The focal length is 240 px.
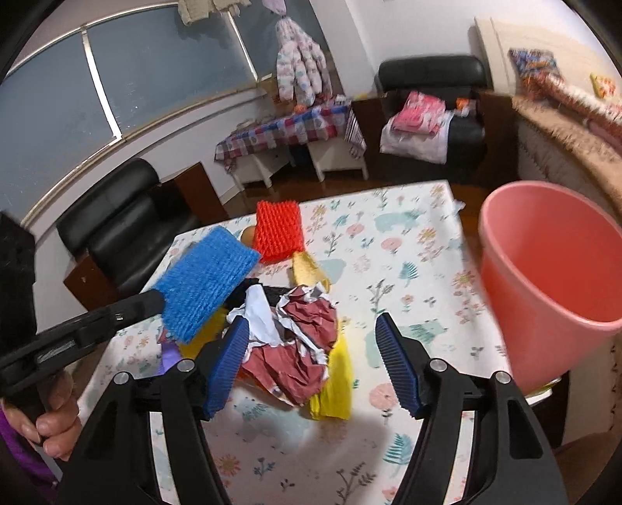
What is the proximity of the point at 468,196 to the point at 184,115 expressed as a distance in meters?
2.116

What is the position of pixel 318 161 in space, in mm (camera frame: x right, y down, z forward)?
(43, -682, 1634)

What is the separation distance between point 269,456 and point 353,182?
1.595m

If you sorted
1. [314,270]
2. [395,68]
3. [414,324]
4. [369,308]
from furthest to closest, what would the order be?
[395,68]
[314,270]
[369,308]
[414,324]

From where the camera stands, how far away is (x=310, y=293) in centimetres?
15.9

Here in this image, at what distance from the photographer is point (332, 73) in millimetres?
1581

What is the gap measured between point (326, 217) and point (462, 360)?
0.260m

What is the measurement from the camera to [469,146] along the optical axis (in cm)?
94.1

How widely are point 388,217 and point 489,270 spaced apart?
0.157 meters

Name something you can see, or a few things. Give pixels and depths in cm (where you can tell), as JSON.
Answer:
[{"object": "pink bucket", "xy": [544, 272]}, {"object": "crumpled dark red wrapper", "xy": [299, 342], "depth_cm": 14.4}, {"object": "black armchair", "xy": [117, 233], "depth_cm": 107.4}]

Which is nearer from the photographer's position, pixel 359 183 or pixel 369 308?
pixel 369 308

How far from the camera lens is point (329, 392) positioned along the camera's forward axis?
0.455 feet

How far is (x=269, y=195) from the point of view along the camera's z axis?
1.881 meters

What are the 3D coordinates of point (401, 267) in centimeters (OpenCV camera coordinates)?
(9.1, 1.1, 23.4)

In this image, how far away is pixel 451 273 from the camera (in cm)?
19.9

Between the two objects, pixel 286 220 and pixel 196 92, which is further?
pixel 196 92

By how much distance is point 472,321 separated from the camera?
0.509ft

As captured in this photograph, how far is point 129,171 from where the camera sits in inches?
45.84
